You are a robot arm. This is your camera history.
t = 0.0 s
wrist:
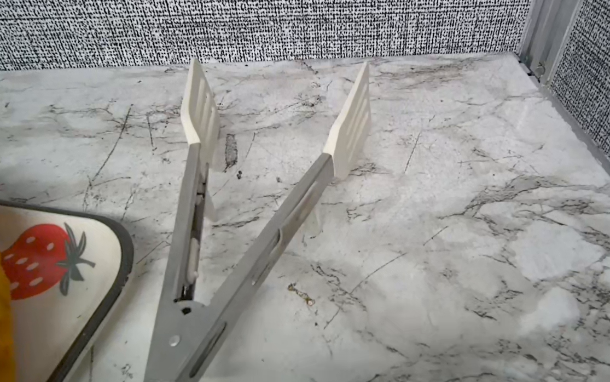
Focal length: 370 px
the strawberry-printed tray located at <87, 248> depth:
23.8cm.
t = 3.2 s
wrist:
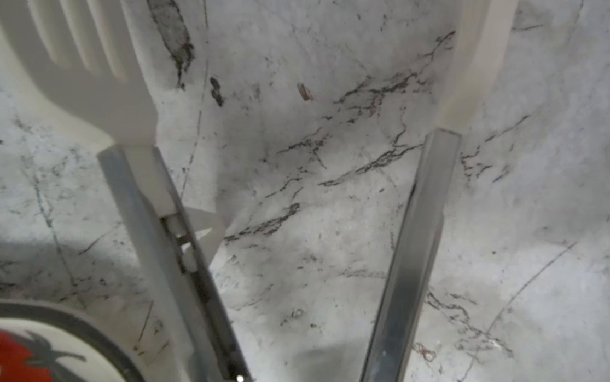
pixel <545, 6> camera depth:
11.5cm.
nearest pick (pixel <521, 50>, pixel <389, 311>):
Pixel <389, 311>.
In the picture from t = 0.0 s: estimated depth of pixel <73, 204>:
27.9cm.
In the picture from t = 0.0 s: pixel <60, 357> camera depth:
19.4cm.
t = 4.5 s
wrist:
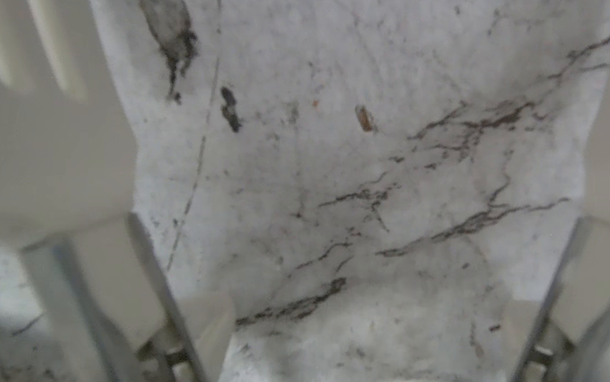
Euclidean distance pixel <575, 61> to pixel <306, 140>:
6.4cm.
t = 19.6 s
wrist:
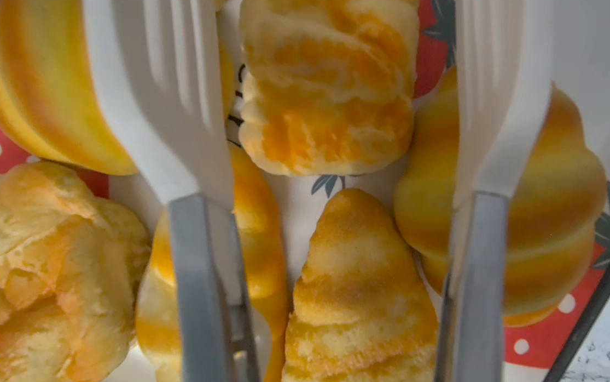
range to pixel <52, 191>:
14.8cm.
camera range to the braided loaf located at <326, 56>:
10.6cm.
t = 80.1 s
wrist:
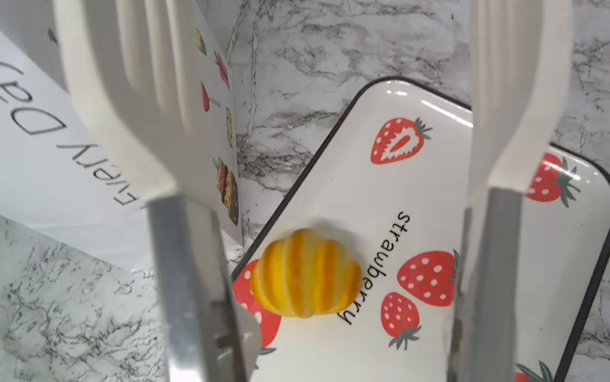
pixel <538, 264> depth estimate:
29.1cm.
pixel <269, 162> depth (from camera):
39.6cm.
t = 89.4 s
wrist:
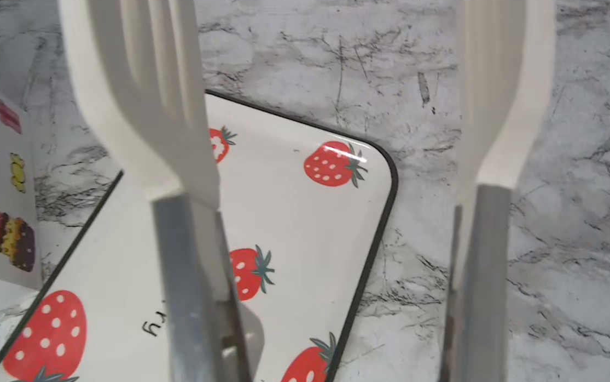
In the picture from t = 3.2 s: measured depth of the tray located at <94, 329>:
13.0cm.
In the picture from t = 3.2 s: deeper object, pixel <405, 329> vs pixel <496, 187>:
Pixel <496, 187>.
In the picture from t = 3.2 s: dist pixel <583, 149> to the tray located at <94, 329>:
17.6cm.
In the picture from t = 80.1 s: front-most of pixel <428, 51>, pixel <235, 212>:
Pixel <235, 212>.
